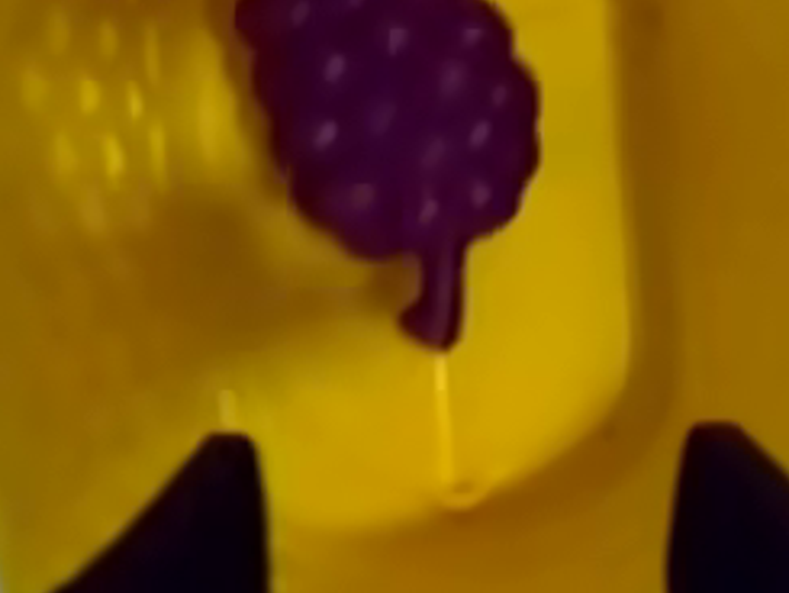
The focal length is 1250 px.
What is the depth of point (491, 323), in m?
0.35
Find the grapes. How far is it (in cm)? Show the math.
Position in the image: (388, 82)
Edge pixels: (267, 129), (498, 14)
Span in pixels = sqrt((498 - 267)^2 + (129 - 14)^2) = 258 px
True span: about 6.2 cm
Distance from the camera = focal length * true span / span in pixels = 1250 * 6.2 / 258 = 30.0 cm
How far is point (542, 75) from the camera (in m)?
0.35
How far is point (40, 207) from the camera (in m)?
0.27
